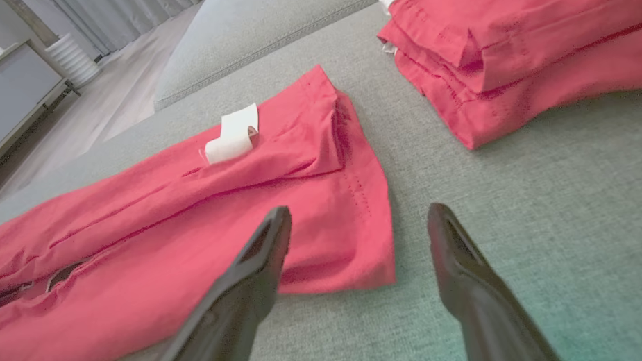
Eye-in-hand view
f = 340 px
**Question:** What's the camera's distance to pixel x=541, y=248? Tell me briefly.
**Answer:** Roughly 4.6 inches.

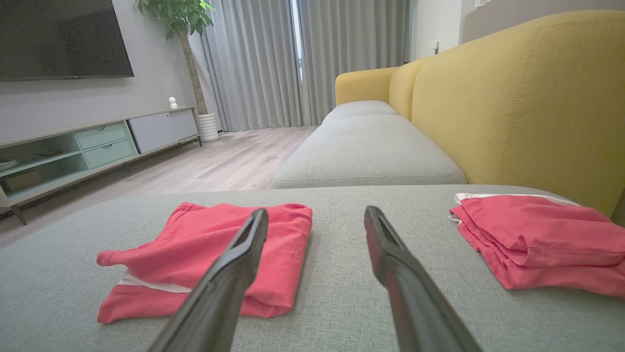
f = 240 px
**Question:** What's the camera's distance to pixel x=485, y=18? Tell me briefly.
**Answer:** Roughly 45.2 inches.

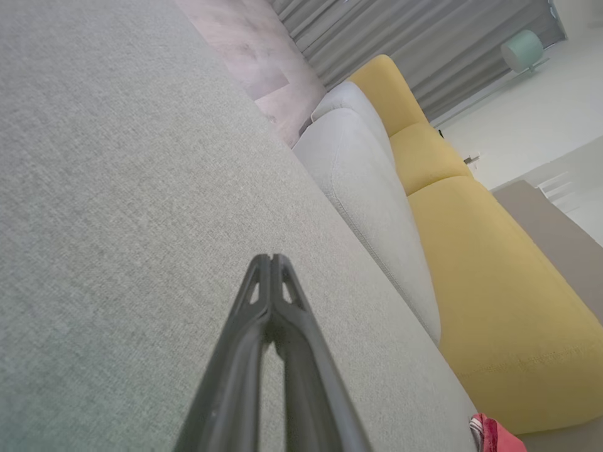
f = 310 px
**Question:** What's the camera's distance to pixel x=591, y=366? Tell me briefly.
**Answer:** Roughly 27.3 inches.

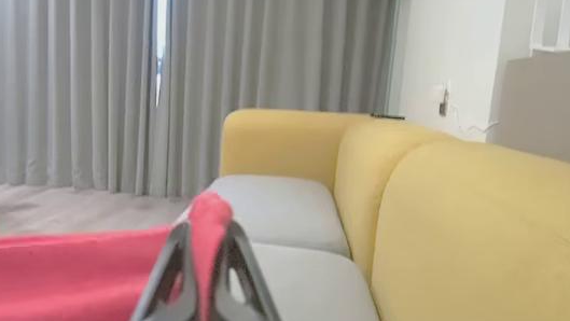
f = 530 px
**Question:** What's the camera's distance to pixel x=51, y=142? Tell me briefly.
**Answer:** Roughly 139.2 inches.

